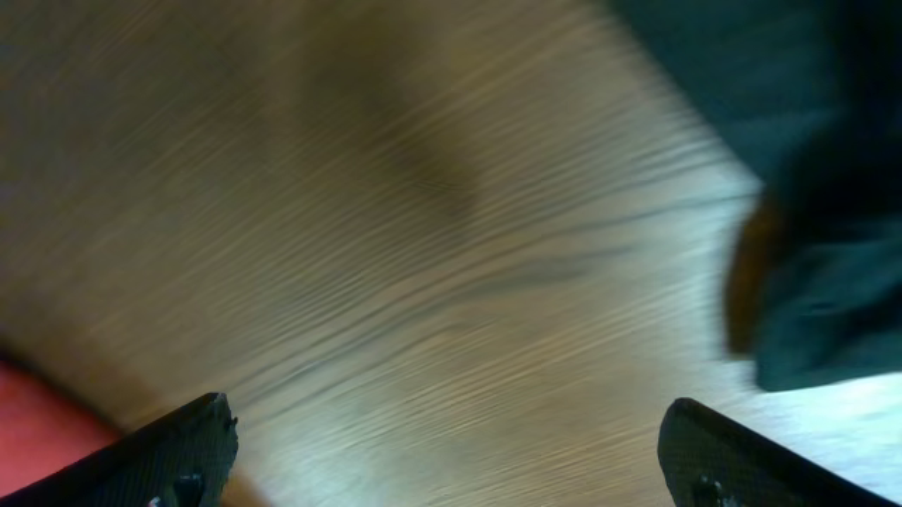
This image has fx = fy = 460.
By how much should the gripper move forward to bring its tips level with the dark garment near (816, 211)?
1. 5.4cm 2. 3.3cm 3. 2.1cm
1
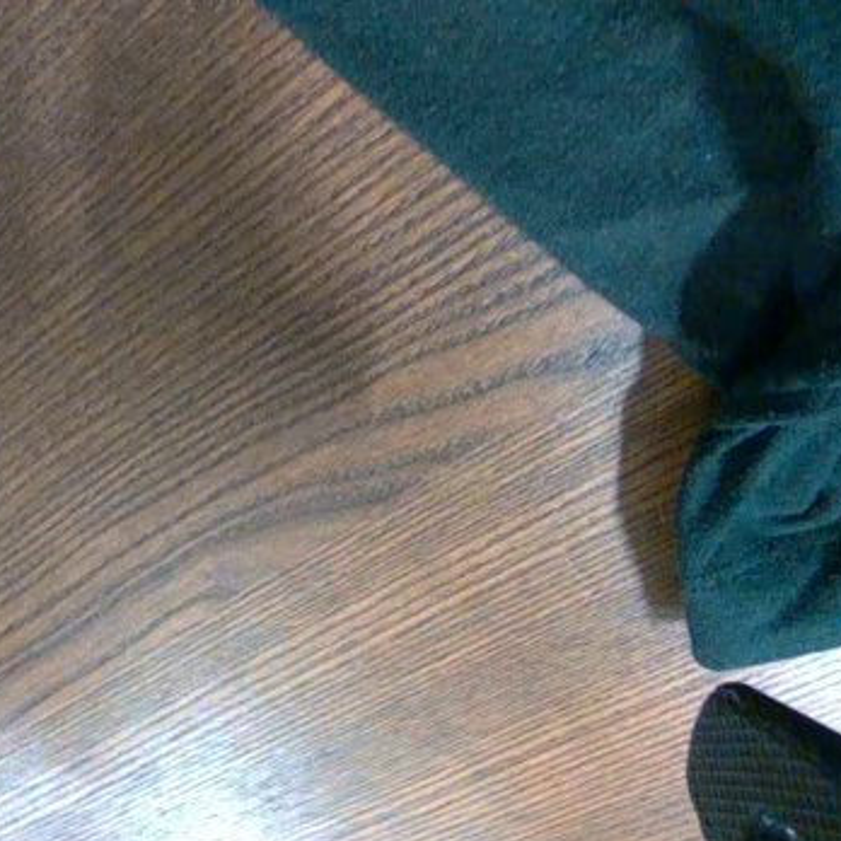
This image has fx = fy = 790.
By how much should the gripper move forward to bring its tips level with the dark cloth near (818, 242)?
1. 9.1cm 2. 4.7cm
2
